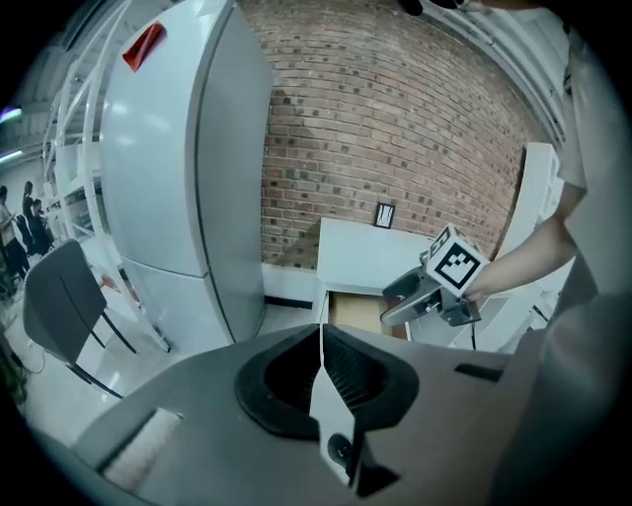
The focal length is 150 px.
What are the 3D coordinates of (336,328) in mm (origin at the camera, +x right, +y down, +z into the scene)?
(13, 53, 95)

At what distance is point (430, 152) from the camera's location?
69.7 cm

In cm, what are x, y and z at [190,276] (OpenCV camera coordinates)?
(-38.3, 7.5, 36.4)

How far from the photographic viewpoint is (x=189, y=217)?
0.981 ft

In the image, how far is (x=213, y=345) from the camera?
21.58 inches

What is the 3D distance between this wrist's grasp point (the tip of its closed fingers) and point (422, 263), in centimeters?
22.3

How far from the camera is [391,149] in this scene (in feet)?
2.342

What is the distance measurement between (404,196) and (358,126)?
49.8 cm

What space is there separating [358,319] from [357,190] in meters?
0.696

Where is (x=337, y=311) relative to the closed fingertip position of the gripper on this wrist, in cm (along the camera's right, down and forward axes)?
(6.7, 18.4, 44.7)

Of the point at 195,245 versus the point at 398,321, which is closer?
the point at 398,321

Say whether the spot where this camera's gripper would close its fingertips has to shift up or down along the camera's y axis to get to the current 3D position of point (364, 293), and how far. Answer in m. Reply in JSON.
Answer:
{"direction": "down", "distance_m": 0.076}

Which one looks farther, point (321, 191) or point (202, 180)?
point (321, 191)

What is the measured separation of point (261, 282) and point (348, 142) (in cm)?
105.0

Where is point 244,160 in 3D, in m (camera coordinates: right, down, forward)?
(-0.297, -0.367, 0.514)

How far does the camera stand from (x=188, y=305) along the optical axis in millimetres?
425

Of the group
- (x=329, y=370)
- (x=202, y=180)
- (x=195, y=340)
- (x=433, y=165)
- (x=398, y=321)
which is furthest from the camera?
(x=433, y=165)

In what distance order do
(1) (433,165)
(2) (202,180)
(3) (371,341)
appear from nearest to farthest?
1. (3) (371,341)
2. (2) (202,180)
3. (1) (433,165)

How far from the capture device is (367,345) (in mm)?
71

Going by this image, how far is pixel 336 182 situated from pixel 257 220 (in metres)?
0.501

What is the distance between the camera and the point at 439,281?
6.82 inches

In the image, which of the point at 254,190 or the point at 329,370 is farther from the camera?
the point at 254,190

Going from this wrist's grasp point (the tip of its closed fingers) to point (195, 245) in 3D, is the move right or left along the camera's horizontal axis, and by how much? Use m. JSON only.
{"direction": "left", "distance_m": 0.338}

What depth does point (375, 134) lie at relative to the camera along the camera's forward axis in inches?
26.84

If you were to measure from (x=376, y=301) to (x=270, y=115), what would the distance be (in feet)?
3.636

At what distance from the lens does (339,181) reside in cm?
81.1

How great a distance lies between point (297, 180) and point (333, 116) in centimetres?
41.6
